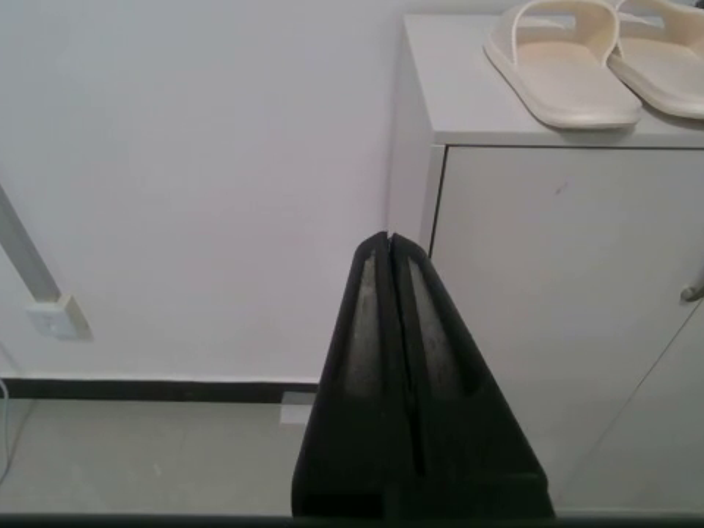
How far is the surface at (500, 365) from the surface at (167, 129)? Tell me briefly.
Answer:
Estimated: 16.6 inches.
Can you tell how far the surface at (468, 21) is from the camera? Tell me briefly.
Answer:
About 16.9 inches from the camera.
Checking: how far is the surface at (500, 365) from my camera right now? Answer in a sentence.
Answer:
Its depth is about 16.2 inches.
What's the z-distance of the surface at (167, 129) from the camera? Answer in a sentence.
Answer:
It's roughly 20.5 inches from the lens.
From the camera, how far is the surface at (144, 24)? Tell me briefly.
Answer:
Looks like 18.0 inches.
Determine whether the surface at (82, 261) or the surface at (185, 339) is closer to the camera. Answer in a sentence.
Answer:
The surface at (82, 261) is closer.
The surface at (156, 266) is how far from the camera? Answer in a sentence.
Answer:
The depth is 25.2 inches.
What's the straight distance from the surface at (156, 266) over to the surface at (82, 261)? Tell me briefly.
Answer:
Around 3.9 inches.
